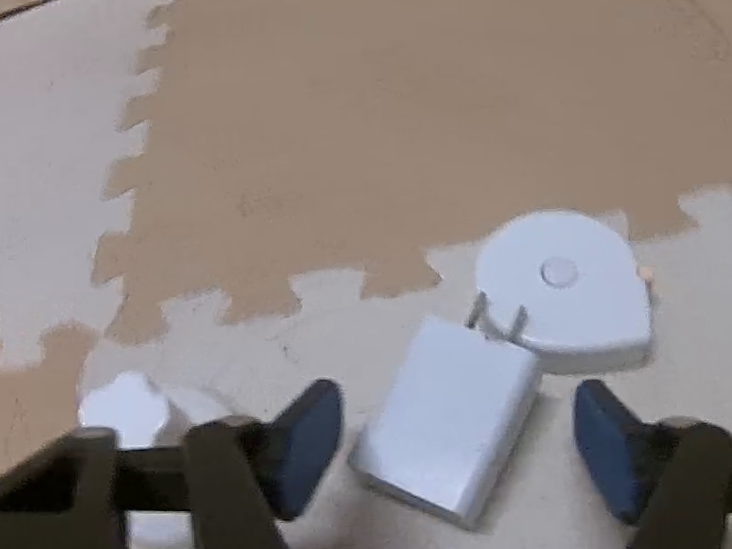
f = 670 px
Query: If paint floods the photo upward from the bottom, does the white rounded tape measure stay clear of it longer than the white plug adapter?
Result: yes
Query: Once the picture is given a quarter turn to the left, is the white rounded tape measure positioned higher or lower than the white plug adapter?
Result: higher
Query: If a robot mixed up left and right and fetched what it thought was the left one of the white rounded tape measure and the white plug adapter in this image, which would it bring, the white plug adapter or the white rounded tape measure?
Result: the white rounded tape measure
